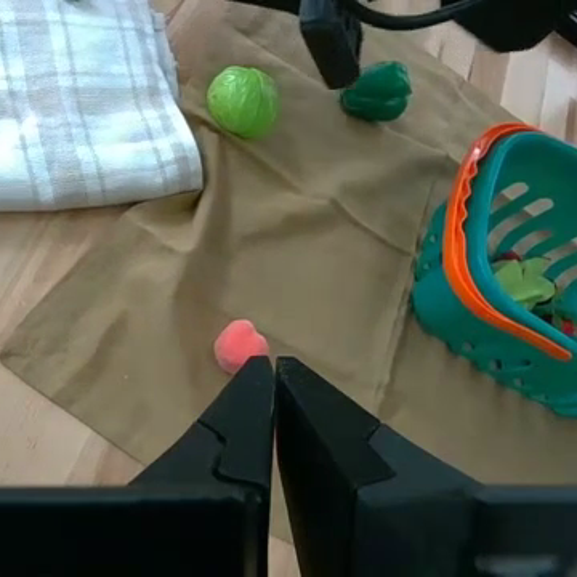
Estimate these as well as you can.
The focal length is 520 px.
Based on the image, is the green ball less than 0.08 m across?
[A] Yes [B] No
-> [A]
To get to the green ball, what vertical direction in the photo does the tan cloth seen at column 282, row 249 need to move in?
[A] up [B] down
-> [A]
